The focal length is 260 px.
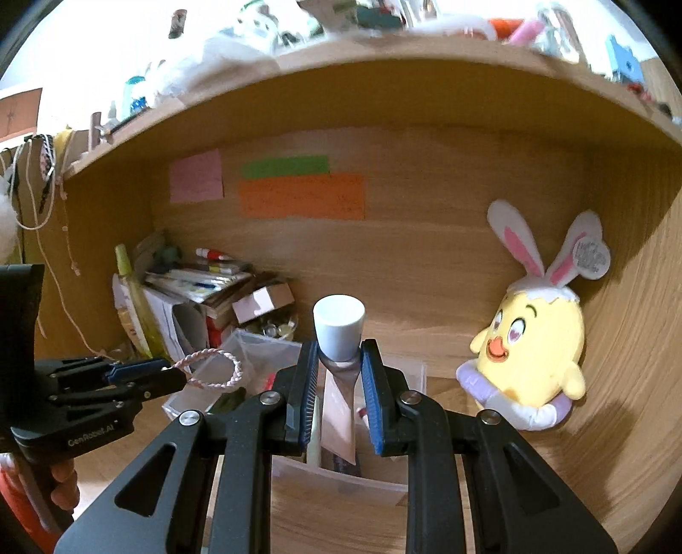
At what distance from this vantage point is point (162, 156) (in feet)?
1.194

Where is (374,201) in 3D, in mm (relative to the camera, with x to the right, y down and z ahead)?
(50, -107, 332)

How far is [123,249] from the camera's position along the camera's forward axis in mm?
292

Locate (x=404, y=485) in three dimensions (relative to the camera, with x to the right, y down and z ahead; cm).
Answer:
(5.1, 15.4, 15.2)

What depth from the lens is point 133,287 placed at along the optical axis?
31.1cm

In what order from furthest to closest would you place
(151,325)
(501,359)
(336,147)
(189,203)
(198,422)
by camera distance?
(189,203) > (151,325) > (336,147) > (501,359) > (198,422)

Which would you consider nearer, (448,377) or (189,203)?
(448,377)

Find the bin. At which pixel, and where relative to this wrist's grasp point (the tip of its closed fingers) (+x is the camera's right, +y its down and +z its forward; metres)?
(256,345), offset (-0.112, 0.050, 0.214)

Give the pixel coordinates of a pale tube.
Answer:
[339, 409]

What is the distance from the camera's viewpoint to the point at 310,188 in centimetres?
35.0

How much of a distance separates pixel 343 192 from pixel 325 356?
27.6cm

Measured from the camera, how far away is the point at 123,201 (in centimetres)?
38.2

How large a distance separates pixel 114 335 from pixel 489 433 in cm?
60.1

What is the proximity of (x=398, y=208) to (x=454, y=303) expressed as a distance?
0.516 ft

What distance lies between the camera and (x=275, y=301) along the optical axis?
36.9cm

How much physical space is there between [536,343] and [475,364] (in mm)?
107

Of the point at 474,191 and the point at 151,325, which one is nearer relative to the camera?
the point at 474,191

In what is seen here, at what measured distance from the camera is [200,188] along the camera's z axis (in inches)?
15.79

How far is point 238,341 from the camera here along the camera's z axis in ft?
1.118
